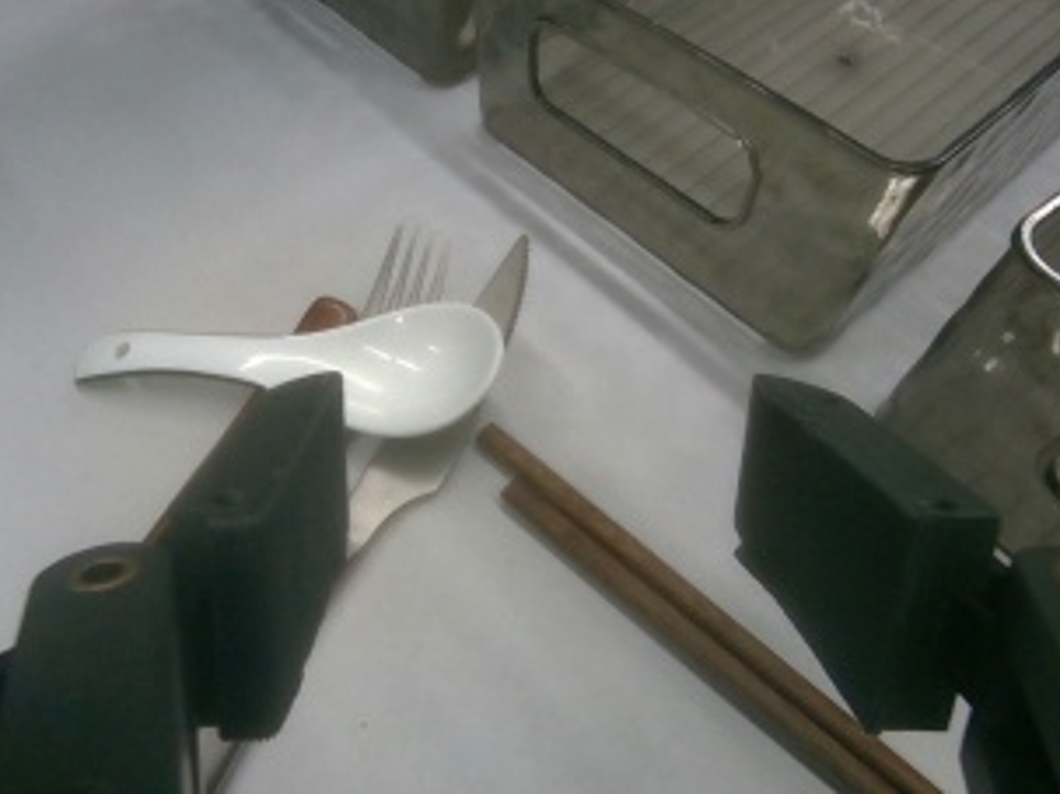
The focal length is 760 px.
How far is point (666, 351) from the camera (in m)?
0.231
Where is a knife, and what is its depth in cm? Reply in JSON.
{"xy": [411, 463], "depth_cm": 21.2}
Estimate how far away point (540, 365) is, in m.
0.231
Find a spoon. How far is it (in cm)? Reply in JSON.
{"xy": [418, 358], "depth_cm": 21.2}
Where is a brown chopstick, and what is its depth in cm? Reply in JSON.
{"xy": [848, 757], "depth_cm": 16.8}
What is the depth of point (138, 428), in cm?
22.5
